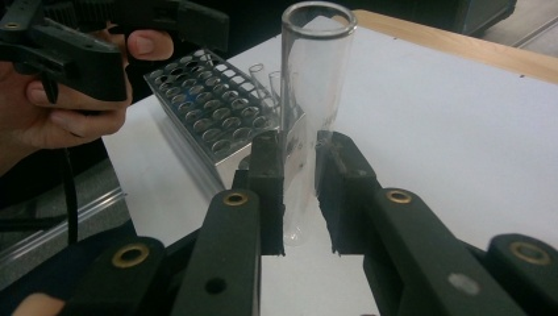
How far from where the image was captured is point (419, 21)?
4.574 feet

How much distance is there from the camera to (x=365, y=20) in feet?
1.989

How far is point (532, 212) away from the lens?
0.247 meters

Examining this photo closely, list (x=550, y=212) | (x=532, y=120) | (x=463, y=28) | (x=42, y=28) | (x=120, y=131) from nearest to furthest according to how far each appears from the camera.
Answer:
1. (x=42, y=28)
2. (x=550, y=212)
3. (x=532, y=120)
4. (x=120, y=131)
5. (x=463, y=28)

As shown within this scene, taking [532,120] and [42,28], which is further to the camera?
[532,120]

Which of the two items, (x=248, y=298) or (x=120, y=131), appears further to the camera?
(x=120, y=131)

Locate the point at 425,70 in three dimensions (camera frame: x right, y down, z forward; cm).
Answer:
(21.6, -12.8, 41.7)

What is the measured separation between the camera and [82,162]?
127.5 cm

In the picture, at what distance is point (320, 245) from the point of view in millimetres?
263

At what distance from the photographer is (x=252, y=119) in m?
0.289

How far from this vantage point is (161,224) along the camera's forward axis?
31.2cm

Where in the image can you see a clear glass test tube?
[311, 112]

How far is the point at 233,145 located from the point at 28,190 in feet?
4.644

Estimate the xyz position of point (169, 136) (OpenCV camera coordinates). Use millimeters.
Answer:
(-160, -31, 417)

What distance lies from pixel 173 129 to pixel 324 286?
309mm

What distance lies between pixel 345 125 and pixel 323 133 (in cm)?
29.9

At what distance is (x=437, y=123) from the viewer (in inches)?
13.41

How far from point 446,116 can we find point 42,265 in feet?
1.733
